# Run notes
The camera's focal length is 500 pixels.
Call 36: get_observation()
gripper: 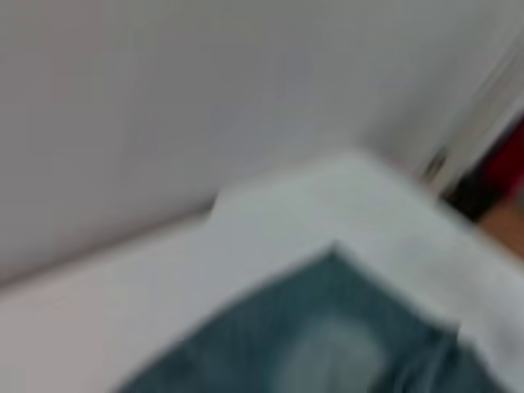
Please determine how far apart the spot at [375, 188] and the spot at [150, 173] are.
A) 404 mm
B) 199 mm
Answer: A
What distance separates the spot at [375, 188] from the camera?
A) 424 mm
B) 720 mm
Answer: B
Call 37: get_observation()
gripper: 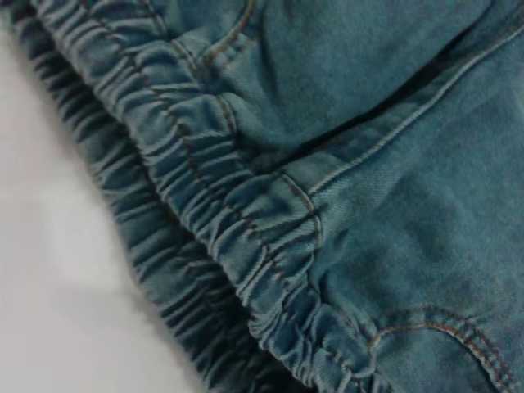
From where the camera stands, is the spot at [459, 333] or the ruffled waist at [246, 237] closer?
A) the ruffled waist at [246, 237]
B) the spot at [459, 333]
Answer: A
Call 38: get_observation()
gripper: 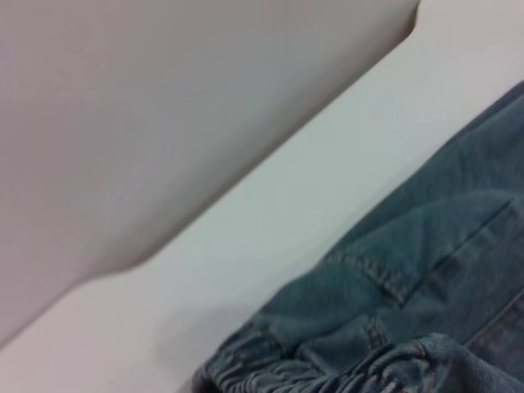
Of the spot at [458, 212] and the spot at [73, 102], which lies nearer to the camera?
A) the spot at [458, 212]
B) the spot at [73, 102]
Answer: B
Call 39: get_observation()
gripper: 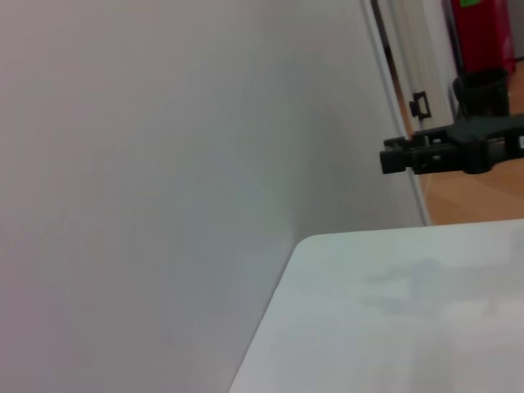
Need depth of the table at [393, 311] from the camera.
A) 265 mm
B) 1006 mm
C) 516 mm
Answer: C
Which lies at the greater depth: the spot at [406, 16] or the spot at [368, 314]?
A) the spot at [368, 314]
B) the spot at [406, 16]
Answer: B
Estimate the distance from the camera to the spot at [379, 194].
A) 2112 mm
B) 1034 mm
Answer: B
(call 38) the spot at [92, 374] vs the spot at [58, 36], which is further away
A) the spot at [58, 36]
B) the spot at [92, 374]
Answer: B
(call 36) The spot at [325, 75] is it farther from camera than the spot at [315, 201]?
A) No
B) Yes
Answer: A
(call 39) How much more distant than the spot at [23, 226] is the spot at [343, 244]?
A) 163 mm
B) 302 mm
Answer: B
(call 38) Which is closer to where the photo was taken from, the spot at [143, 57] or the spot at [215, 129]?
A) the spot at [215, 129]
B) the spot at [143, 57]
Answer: B
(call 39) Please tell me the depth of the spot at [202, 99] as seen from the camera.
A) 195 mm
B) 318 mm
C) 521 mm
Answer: C
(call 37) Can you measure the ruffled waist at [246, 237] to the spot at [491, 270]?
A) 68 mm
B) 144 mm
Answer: B
